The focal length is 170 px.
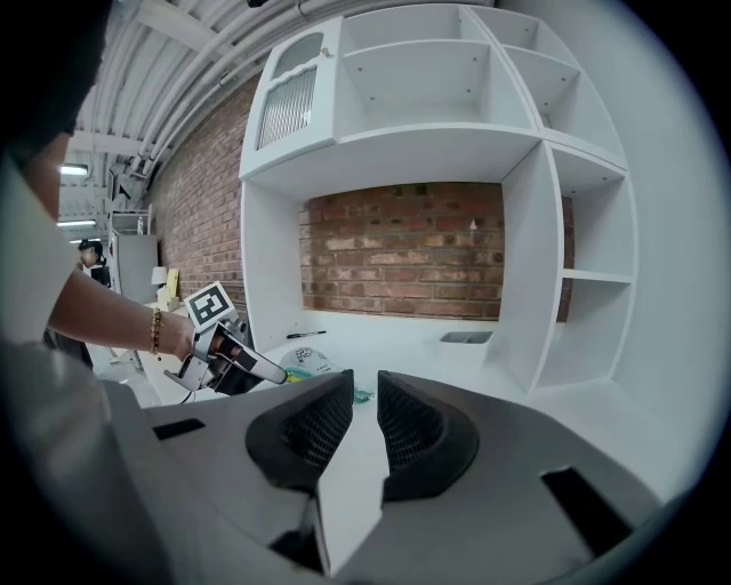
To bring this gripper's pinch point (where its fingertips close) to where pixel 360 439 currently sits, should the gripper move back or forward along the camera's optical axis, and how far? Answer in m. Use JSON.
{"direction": "forward", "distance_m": 0.108}

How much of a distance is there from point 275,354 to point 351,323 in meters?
0.267

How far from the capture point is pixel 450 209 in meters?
0.518

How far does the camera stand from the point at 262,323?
0.474 m

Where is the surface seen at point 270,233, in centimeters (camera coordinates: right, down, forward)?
(-29.9, -17.6, 48.9)

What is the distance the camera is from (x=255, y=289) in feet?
1.478

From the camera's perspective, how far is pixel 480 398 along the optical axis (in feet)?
0.228

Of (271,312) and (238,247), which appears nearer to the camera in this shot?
(271,312)

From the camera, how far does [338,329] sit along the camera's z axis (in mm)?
618

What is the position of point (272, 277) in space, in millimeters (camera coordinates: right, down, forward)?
(-297, -40, 513)

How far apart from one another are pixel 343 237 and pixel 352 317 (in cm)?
30.5

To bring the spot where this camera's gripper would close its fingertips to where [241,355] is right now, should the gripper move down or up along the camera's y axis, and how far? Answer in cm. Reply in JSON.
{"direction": "down", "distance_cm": 4.0}

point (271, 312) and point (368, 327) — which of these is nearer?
point (271, 312)

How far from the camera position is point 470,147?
10.56 inches

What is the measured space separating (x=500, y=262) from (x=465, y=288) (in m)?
0.155

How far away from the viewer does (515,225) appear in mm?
338

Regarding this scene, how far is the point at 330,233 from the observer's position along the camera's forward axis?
0.655 metres

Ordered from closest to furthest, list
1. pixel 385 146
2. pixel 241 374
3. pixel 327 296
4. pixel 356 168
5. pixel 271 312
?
pixel 241 374, pixel 385 146, pixel 356 168, pixel 271 312, pixel 327 296

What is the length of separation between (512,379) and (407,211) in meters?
0.579

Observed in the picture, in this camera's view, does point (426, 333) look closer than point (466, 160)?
No

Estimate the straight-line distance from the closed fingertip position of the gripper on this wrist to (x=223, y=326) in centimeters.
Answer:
21.4

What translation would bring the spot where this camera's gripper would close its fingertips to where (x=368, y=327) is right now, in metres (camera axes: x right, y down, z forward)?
(0.018, 0.077, 0.476)

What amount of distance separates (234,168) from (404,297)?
121.1 cm

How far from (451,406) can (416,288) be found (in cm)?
55.1

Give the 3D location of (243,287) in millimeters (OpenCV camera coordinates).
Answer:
(-685, -12, 858)

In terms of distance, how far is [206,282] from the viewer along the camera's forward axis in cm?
99.0

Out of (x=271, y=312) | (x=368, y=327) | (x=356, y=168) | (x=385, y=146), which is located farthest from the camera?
(x=368, y=327)
